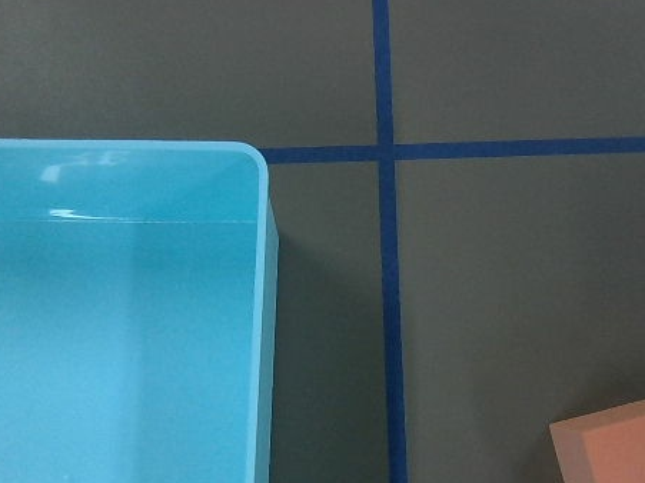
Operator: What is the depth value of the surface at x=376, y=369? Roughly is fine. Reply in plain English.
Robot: I'd estimate 38 cm.
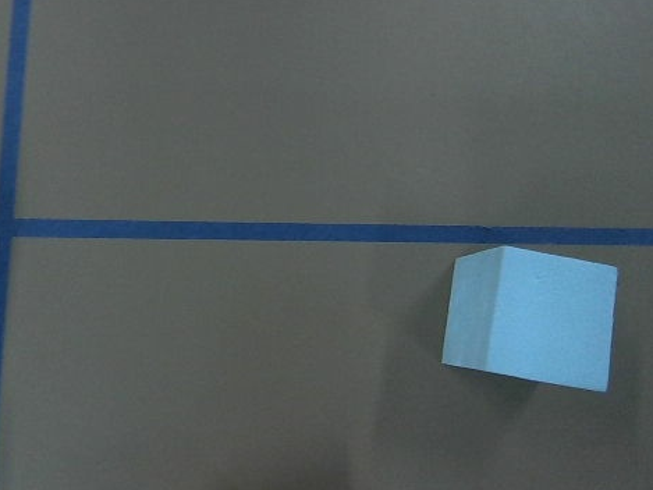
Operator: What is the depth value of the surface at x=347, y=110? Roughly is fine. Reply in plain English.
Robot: I'd estimate 37 cm.
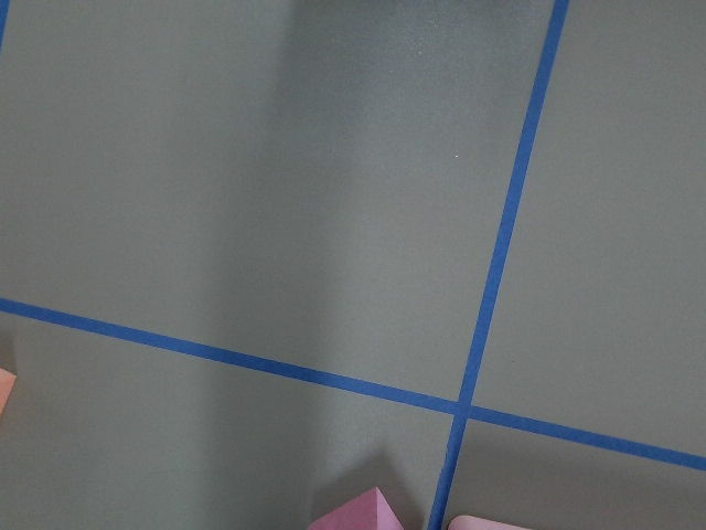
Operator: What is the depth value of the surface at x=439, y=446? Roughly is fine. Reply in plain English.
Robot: I'd estimate 38 cm.
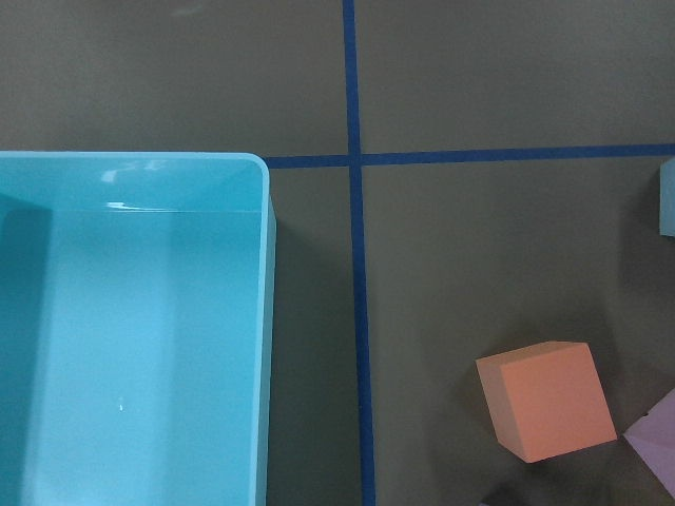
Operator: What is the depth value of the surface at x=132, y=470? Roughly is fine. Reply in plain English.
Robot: I'd estimate 35 cm.
